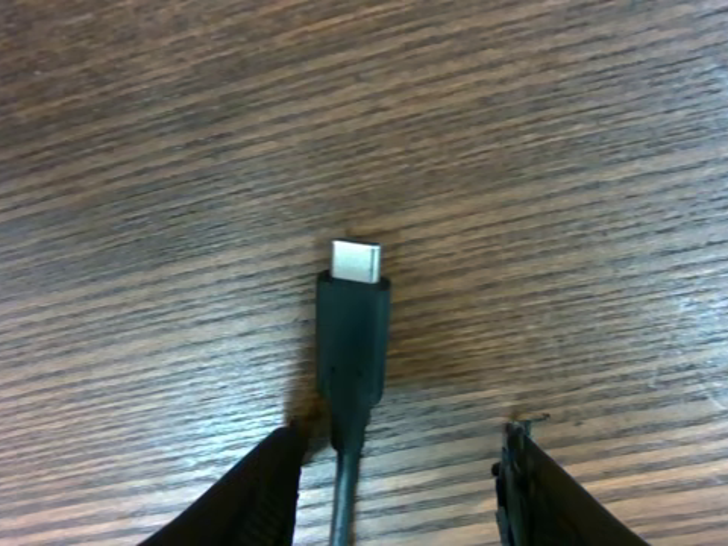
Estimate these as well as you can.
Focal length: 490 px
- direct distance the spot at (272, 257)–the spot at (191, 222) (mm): 14
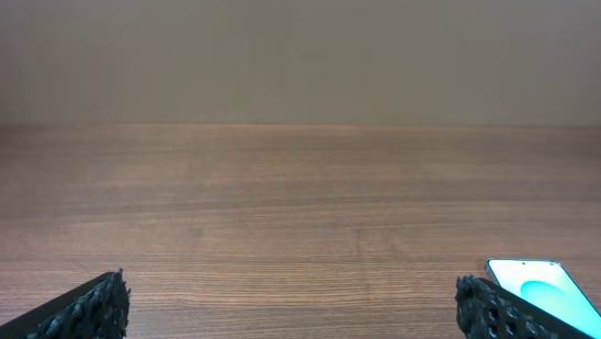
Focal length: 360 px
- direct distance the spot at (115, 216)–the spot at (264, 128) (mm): 283
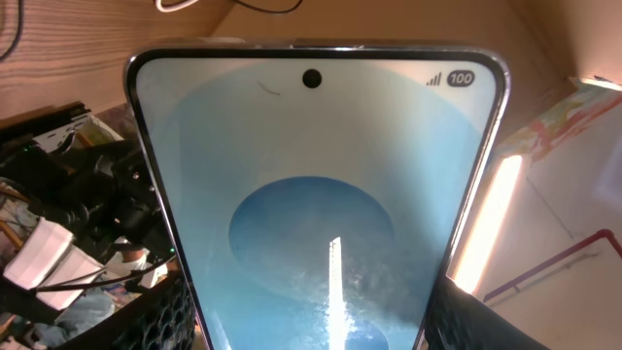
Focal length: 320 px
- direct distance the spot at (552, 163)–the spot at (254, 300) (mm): 2565
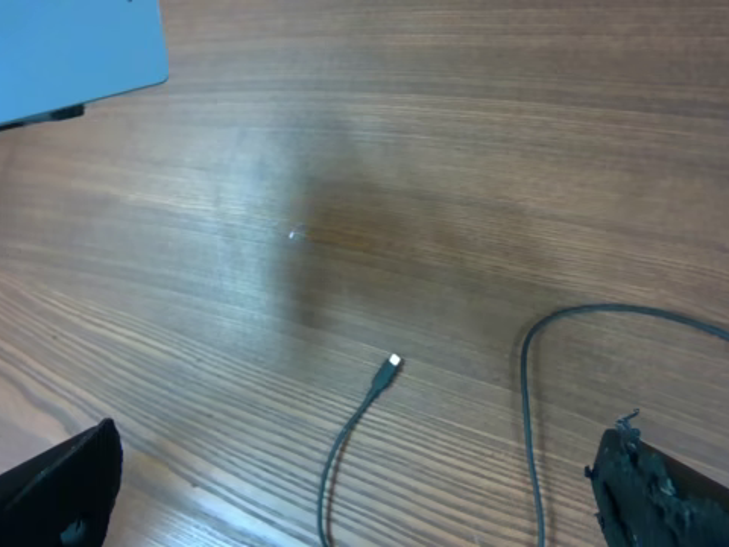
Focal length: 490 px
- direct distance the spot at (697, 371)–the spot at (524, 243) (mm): 144
